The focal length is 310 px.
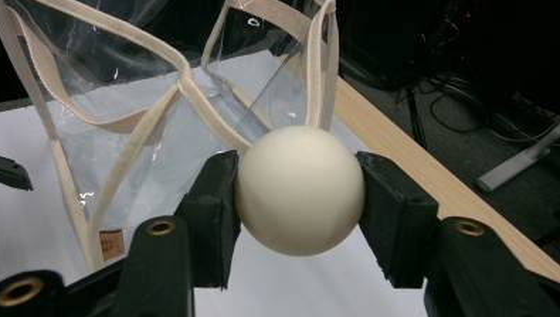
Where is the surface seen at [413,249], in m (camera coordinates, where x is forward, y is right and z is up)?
(0.075, 0.032, -0.022)

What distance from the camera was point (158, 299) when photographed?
0.049 meters

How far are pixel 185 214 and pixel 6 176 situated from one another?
23.8cm

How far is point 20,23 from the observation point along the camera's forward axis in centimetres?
22.0

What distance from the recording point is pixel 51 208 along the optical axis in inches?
11.97

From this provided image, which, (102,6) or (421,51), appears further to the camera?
(421,51)

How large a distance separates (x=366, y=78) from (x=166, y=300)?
168.5cm

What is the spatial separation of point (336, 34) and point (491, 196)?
1295mm

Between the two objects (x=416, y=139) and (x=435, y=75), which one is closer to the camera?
(x=416, y=139)

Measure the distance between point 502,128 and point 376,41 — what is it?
0.738 m

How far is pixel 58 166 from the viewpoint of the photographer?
332mm

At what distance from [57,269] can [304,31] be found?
1.075 ft

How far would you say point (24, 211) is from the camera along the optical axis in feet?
0.978

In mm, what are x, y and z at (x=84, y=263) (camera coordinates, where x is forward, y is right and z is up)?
(275, -180, -97)

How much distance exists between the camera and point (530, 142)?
1.438 meters

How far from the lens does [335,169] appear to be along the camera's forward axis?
0.284 ft

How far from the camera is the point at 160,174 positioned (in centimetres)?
34.8

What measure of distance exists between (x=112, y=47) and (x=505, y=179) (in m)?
1.458

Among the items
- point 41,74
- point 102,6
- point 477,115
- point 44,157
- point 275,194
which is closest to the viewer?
point 275,194

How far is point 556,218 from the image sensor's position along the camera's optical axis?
3.964 ft

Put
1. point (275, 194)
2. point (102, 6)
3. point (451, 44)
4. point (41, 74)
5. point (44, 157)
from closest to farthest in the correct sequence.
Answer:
point (275, 194)
point (41, 74)
point (102, 6)
point (44, 157)
point (451, 44)

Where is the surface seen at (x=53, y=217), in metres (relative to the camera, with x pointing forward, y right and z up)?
(0.299, -0.227, -0.059)

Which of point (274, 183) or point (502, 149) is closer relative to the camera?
point (274, 183)
